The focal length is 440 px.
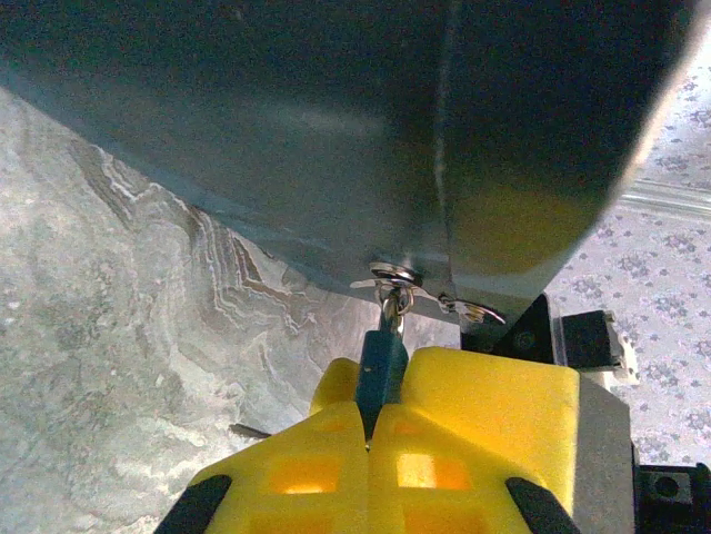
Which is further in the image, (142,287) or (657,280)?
(657,280)

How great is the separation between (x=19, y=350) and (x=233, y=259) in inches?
2.20

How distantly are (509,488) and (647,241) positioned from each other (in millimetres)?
861

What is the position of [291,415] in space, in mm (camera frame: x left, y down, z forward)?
(29, 63, 185)

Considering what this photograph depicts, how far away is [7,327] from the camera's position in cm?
6.6

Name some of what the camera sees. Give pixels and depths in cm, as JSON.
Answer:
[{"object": "key", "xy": [380, 368], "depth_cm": 9.5}, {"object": "painted box", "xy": [334, 134], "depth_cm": 5.0}]

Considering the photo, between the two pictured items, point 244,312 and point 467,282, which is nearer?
point 467,282

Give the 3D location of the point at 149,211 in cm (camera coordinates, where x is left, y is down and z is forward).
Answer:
(4.2, -1.1, 8.6)

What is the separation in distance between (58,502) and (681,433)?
834 millimetres

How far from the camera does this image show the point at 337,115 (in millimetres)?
47

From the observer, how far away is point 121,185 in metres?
0.079

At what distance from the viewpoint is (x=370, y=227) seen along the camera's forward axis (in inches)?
3.06

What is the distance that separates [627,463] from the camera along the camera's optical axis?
107 mm

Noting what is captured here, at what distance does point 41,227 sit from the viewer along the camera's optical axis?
0.067 m

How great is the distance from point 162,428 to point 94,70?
0.280ft

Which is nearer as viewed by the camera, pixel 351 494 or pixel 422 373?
pixel 351 494

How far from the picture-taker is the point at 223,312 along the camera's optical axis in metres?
0.119

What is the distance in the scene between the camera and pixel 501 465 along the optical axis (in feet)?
0.218
